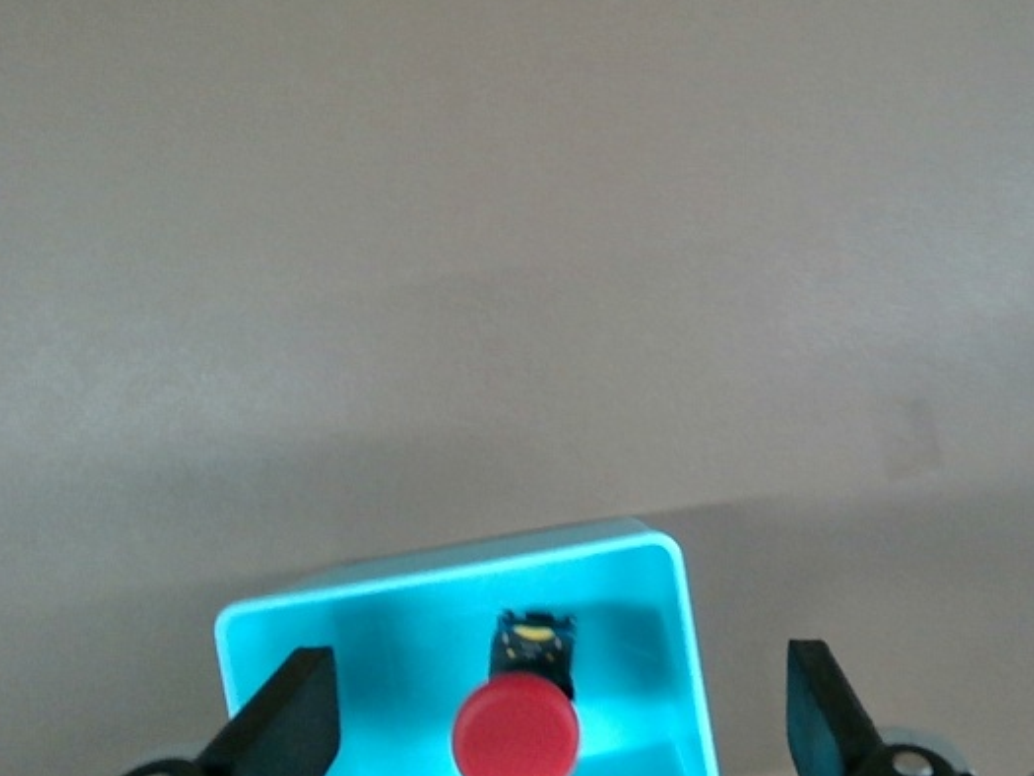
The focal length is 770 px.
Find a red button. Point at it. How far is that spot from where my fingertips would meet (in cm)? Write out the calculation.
Where the fingertips would meet: pixel (566, 661), depth ≈ 16.4 cm
Red button: pixel (515, 739), depth ≈ 22.2 cm
Ahead = object depth − fingertip depth = 22.2 − 16.4 = 5.8 cm
Right of the fingertips ≈ -1.9 cm
Down from the fingertips ≈ 4.5 cm
Straight-line distance = √(ahead² + right² + down²) = √(5.8² + (-1.9)² + 4.5²) = 7.6 cm
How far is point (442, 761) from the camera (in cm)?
29.9
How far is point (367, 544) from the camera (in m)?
0.298
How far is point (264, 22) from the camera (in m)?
0.297
